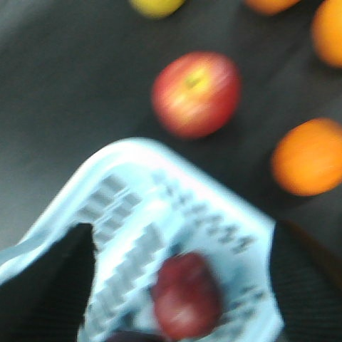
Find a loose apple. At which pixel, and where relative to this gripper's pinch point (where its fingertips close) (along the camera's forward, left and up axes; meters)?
(196,93), offset (0.268, -0.025, 0.113)

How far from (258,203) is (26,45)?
16.77 inches

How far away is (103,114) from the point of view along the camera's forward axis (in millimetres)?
499

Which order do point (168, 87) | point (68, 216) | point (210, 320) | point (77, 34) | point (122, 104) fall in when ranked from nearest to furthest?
point (68, 216) → point (210, 320) → point (168, 87) → point (122, 104) → point (77, 34)

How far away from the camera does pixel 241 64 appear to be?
49.0 centimetres

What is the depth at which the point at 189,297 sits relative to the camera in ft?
1.11

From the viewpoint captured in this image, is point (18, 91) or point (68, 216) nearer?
point (68, 216)

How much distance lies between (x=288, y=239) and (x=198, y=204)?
21.9cm

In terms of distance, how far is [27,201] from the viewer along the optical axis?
1.542 feet

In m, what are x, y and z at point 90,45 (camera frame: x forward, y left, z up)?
(0.540, 0.124, 0.194)

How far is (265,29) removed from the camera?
0.50m

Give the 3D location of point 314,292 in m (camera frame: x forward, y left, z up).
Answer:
(0.088, -0.036, -0.030)

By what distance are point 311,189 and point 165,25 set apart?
33.0 cm

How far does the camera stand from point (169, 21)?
1.744ft

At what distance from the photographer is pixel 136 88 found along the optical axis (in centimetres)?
50.6

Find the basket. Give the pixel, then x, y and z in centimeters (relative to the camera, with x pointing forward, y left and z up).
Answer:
(132,152), at (31.4, 3.4, 1.6)

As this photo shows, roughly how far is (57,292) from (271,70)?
45.7cm

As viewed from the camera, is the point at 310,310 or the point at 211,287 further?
the point at 211,287

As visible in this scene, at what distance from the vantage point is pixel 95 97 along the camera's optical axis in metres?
0.51
